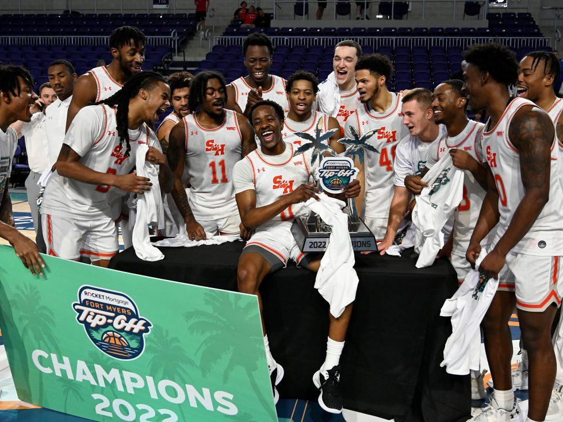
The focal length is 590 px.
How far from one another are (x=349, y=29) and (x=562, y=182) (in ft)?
42.6

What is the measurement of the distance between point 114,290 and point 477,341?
1.76m

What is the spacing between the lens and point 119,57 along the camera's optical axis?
161 inches

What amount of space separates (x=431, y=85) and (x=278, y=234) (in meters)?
8.98

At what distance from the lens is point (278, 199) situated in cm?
333

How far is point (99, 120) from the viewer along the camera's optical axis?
10.9 ft

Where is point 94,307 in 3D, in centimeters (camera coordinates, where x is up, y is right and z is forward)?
(-46, -89, 282)

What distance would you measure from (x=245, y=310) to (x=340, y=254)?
67 centimetres

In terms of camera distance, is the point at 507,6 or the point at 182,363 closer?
the point at 182,363

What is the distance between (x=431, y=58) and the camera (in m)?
12.9

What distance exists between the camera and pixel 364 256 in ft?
10.9

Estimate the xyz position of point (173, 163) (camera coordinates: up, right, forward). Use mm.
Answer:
(319, -727, 3985)

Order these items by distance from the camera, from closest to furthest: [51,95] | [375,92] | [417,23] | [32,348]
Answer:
[32,348] → [375,92] → [51,95] → [417,23]

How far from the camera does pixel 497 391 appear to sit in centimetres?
300

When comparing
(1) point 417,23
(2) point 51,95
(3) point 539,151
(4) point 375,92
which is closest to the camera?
(3) point 539,151

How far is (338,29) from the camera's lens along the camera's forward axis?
1497cm

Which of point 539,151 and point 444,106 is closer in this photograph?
point 539,151

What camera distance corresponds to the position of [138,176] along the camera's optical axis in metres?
3.29

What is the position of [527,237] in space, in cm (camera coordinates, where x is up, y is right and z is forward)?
(-12, 112, 271)

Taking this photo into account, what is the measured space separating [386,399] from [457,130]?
151cm

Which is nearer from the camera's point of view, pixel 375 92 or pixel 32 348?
pixel 32 348

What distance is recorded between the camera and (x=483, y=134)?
286 cm

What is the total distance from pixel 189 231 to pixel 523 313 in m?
1.99
